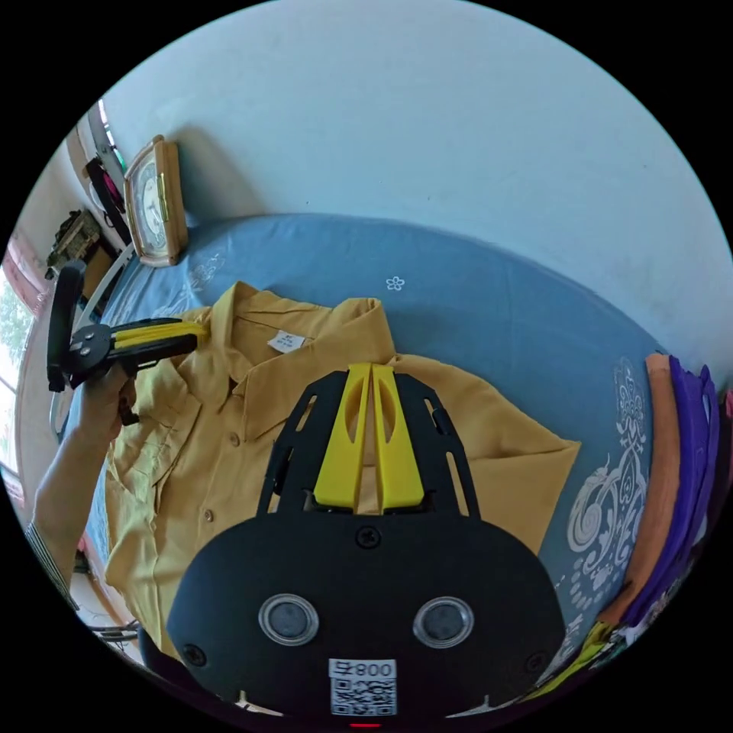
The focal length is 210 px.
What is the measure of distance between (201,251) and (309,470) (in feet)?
1.986

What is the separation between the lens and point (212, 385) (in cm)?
24.0

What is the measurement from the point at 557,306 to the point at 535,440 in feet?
0.689

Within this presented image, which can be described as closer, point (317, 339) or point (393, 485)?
point (393, 485)

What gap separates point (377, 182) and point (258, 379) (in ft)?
1.197

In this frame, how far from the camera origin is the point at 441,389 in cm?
20.3

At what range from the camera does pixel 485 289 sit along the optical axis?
24.9 cm

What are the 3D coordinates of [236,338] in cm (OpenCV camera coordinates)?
(-18.4, -4.9, 26.2)

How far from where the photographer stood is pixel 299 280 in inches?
11.38

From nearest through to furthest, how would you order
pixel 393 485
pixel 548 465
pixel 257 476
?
pixel 393 485 → pixel 548 465 → pixel 257 476

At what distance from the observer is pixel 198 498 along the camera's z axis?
193 millimetres

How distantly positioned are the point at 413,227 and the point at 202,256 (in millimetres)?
477

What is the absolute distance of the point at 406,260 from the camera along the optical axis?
0.278 meters

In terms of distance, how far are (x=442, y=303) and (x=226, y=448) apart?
31.3cm

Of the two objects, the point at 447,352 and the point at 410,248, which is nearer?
the point at 447,352

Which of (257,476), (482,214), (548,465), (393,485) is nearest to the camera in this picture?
(393,485)

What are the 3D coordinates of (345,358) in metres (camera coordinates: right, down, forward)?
(-0.023, -0.015, 0.208)

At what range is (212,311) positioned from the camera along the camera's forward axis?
26.4 cm

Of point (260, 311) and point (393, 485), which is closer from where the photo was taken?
point (393, 485)

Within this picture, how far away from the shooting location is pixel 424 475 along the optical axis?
0.214 feet

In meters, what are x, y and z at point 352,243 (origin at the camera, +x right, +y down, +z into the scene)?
(-0.027, -0.208, 0.305)

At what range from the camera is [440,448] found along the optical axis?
0.242 ft
